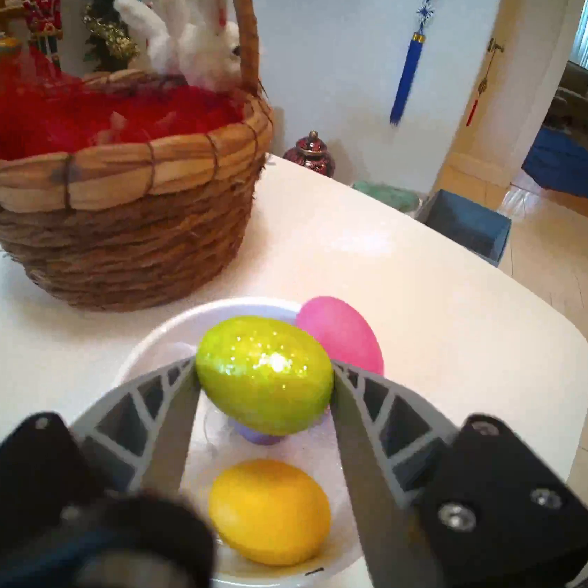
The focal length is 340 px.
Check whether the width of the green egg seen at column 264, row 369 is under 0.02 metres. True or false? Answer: false
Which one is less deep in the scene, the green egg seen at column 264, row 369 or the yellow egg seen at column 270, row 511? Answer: the green egg
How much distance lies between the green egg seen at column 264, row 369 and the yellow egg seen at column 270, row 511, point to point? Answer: 0.068 metres
